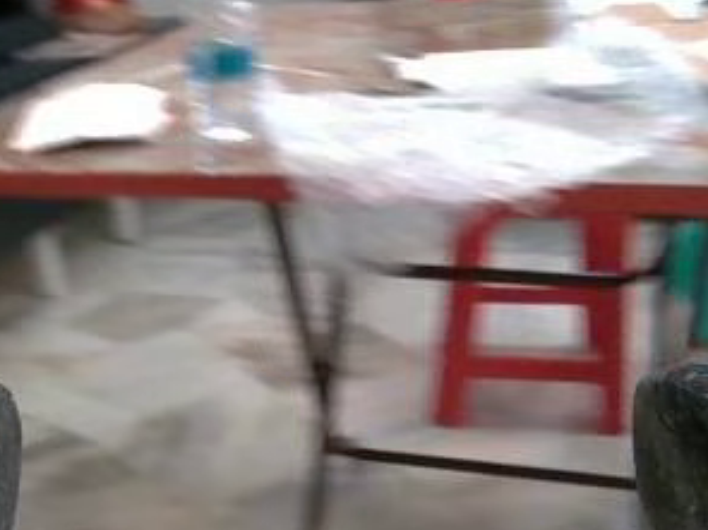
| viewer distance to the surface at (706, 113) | 0.69 m |
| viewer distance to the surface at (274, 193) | 0.64 m |
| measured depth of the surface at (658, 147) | 0.62 m |
